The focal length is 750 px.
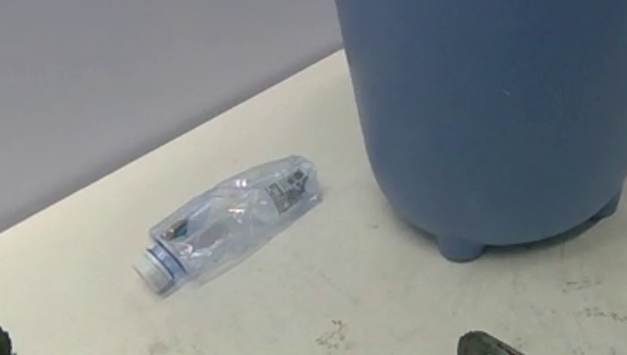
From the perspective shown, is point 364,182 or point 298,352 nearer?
point 298,352

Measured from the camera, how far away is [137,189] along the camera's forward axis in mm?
744

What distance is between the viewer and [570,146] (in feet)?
1.605

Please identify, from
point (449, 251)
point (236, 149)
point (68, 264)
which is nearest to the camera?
point (449, 251)

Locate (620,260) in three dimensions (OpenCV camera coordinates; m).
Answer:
(0.224, 0.062, 0.562)

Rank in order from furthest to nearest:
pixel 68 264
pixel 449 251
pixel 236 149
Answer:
pixel 236 149 → pixel 68 264 → pixel 449 251

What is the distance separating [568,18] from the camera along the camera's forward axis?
433mm

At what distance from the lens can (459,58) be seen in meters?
0.458

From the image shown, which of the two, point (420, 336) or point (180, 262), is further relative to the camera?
point (180, 262)

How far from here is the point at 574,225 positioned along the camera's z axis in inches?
21.54

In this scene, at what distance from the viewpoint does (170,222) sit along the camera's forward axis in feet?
2.089

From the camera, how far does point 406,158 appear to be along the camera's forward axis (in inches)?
21.24

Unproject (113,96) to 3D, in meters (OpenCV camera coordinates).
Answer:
(-0.203, -0.081, 0.758)

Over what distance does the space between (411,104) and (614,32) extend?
0.125 metres

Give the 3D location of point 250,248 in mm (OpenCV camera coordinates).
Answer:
(-55, 62, 639)

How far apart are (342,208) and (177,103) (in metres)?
0.247

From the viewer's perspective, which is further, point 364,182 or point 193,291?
point 364,182

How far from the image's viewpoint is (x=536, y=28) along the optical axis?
0.436 m

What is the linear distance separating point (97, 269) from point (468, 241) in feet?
1.061

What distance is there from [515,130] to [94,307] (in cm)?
36.5

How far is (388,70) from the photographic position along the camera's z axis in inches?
19.59

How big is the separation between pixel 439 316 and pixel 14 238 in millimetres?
422

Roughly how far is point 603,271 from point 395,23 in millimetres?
244
